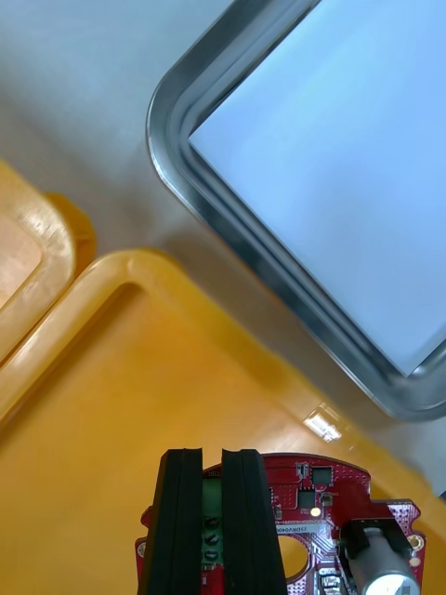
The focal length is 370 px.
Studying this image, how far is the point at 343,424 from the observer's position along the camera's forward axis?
17.9 cm

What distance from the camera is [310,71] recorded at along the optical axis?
0.203 m

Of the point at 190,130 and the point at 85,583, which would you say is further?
the point at 85,583

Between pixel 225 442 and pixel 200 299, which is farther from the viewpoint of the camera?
pixel 225 442

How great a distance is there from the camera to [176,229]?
8.58 inches

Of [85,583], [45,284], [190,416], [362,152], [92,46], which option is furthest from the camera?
[85,583]

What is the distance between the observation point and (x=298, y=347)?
240 mm

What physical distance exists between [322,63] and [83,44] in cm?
13.2

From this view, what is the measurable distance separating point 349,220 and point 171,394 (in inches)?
6.25

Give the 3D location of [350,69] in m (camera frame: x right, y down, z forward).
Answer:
(0.077, -0.124, 0.204)

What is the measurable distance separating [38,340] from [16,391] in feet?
0.091

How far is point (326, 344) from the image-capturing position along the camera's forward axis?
0.703ft

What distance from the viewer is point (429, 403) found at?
235 mm

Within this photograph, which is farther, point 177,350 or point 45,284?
point 177,350

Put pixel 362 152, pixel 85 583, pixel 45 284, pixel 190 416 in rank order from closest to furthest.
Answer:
pixel 45 284 < pixel 362 152 < pixel 190 416 < pixel 85 583

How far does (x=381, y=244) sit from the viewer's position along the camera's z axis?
228 mm

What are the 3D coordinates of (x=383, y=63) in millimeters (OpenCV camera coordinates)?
(96, -128, 205)

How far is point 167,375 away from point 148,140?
142 mm

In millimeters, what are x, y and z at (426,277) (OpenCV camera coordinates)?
(137, -7, 235)

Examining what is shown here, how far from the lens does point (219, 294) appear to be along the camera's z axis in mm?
228

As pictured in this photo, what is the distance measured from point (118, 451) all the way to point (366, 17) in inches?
11.98

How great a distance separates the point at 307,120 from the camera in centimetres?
20.9

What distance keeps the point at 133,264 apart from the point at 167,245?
0.068m
